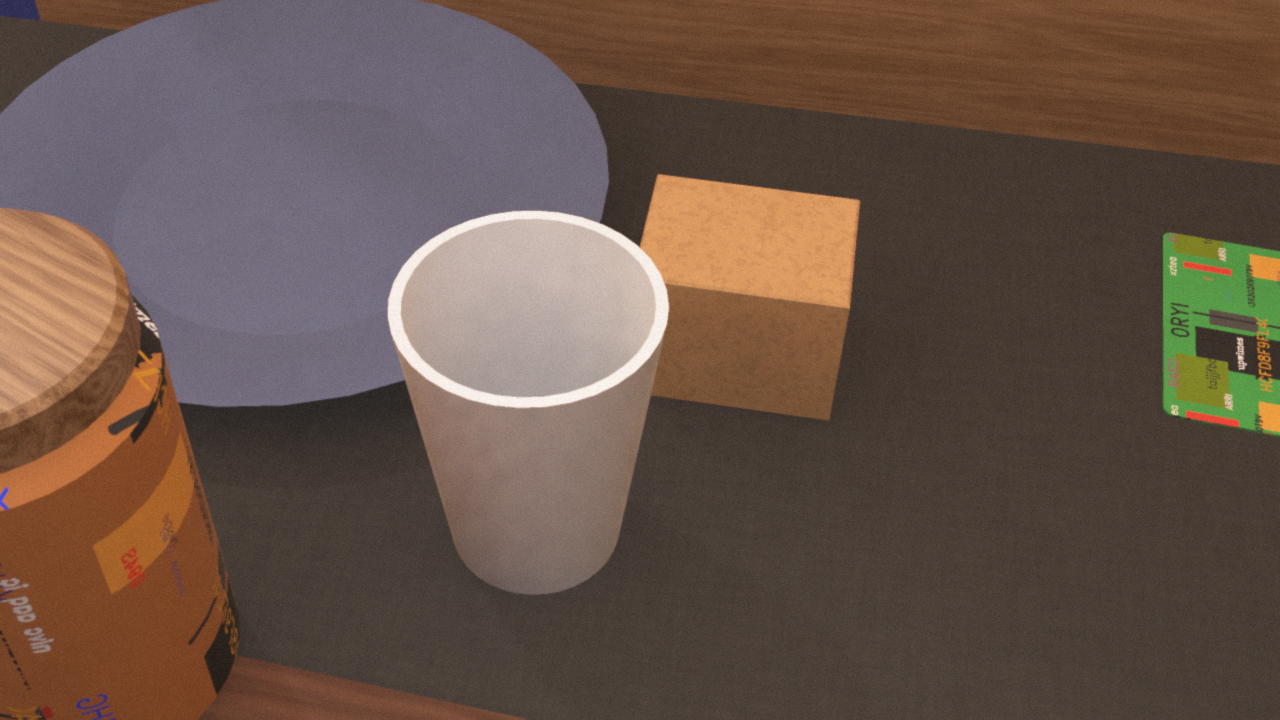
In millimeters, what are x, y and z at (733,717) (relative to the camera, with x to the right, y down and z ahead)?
(24, 91, 382)

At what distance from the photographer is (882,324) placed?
0.482 meters

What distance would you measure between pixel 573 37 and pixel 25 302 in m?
0.353

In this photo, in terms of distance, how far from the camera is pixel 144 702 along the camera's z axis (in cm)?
34.8

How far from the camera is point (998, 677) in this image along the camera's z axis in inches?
15.47

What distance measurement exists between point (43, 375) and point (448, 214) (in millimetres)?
233

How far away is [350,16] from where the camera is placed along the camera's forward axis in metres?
0.560

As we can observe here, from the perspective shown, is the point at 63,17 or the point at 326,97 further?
the point at 63,17

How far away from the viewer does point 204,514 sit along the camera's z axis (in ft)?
1.145

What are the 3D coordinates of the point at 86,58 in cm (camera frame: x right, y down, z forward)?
(-19.6, -10.7, 53.2)

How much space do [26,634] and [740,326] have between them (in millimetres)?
206

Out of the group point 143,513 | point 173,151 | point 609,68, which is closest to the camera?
point 143,513

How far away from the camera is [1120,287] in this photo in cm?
49.7

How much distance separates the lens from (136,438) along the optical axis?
0.995 feet

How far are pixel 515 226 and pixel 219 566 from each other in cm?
11.1

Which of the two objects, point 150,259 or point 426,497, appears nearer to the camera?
point 426,497

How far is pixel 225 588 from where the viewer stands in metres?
0.369

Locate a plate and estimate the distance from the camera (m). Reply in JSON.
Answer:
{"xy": [294, 173], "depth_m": 0.518}
